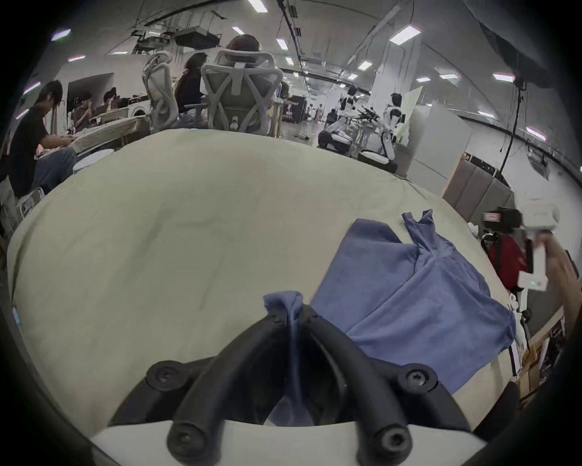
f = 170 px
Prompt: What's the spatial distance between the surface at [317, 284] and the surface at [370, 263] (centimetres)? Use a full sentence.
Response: In the real scene, the surface at [317, 284] and the surface at [370, 263] are separated by 9.4 centimetres, point to point.

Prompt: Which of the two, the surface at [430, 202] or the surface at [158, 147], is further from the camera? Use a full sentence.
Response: In terms of distance to the camera, between the surface at [430, 202] and the surface at [158, 147] the larger belongs to the surface at [430, 202].

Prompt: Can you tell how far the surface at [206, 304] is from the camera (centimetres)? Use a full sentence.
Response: The distance from the camera to the surface at [206, 304] is 15.8 centimetres.

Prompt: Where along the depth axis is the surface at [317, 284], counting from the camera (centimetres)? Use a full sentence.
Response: The scene depth at the surface at [317, 284] is 20.8 centimetres.

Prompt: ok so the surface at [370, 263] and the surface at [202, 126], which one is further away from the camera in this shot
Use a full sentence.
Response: In this photo, of the surface at [370, 263] and the surface at [202, 126], the more distant one is the surface at [202, 126].

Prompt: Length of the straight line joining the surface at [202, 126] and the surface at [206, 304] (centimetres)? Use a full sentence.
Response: The distance of the surface at [202, 126] from the surface at [206, 304] is about 151.7 centimetres.

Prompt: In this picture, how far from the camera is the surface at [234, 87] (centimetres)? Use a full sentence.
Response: Seen from the camera, the surface at [234, 87] lies at a depth of 80.4 centimetres.

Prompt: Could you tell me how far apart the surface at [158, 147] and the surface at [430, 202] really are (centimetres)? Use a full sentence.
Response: The segment joining the surface at [158, 147] and the surface at [430, 202] has a length of 129.8 centimetres.

